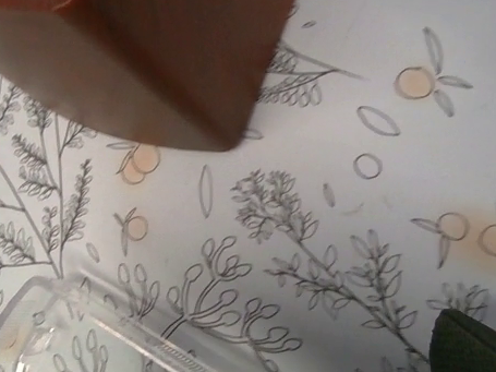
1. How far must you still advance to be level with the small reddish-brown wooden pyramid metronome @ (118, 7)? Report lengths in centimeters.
0.8 cm
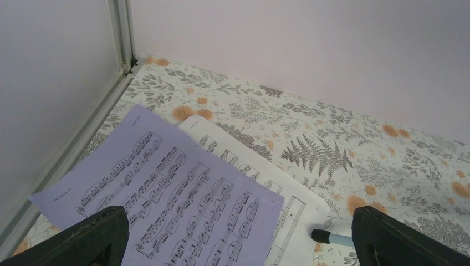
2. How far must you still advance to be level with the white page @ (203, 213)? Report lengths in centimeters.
19.9 cm
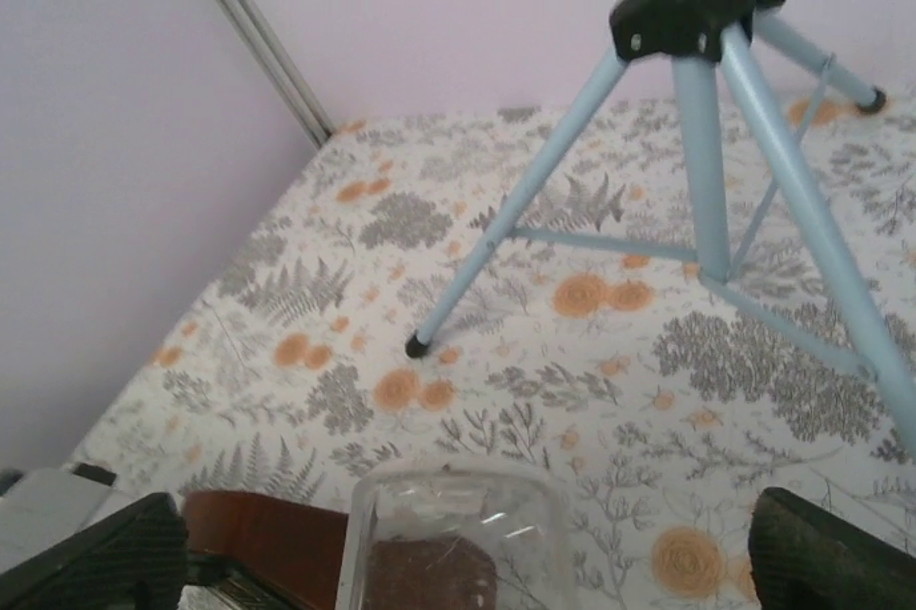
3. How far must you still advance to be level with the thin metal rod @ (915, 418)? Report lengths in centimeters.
12.5 cm
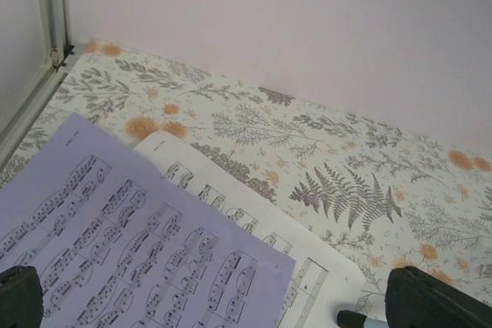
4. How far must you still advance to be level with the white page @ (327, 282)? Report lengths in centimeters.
22.9 cm
